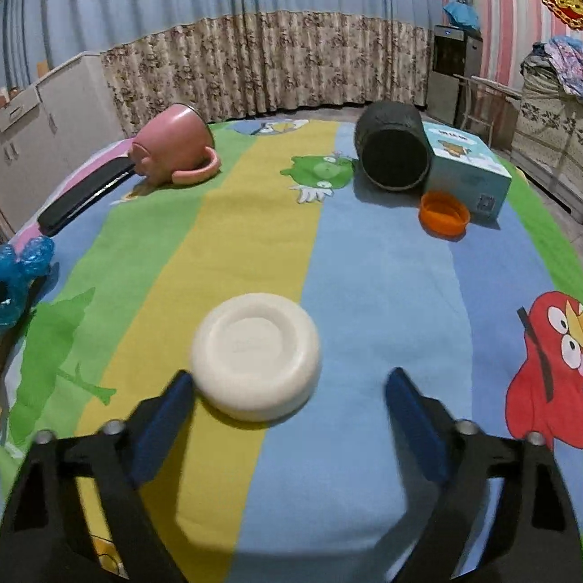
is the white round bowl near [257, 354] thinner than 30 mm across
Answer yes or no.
no

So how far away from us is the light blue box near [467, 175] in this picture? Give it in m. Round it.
0.16

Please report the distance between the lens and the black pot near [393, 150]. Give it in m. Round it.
0.18

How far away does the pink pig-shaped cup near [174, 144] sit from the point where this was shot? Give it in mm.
218

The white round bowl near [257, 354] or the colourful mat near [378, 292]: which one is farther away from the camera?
colourful mat

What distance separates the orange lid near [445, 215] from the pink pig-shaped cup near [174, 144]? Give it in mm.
245

